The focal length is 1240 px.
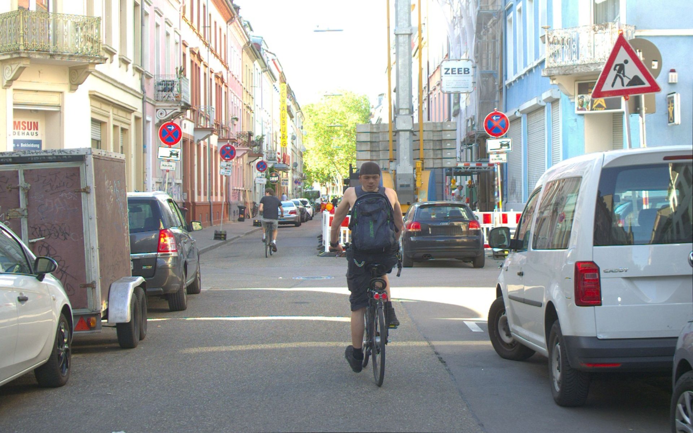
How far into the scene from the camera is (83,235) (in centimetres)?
1162

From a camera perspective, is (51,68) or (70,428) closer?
(70,428)

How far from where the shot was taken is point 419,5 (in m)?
37.1

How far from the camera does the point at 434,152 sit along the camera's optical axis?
128 ft

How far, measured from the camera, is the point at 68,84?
29521 millimetres

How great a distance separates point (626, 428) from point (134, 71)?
97.2ft

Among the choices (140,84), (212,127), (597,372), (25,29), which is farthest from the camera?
(212,127)

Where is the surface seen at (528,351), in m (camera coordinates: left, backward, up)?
(-1.70, -11.43, -1.28)

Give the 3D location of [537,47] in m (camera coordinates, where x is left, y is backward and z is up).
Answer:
(-5.77, -36.83, 4.86)

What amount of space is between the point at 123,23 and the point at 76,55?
256 inches

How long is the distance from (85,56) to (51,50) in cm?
89

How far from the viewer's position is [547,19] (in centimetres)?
3502

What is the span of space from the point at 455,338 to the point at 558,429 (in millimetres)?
5036

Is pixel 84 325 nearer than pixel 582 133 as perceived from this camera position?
Yes

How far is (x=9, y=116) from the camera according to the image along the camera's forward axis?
28.5 metres

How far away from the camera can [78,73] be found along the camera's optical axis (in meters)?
29.7

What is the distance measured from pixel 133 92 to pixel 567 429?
29293 mm

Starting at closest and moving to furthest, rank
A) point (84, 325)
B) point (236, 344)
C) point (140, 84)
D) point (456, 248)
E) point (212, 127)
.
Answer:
point (84, 325), point (236, 344), point (456, 248), point (140, 84), point (212, 127)

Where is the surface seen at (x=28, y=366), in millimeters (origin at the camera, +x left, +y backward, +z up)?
(2221, -8702, -1076)

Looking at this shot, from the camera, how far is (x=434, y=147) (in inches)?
1539

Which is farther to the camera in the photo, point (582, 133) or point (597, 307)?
point (582, 133)

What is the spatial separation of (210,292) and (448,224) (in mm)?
7807

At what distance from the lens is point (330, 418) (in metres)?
8.48
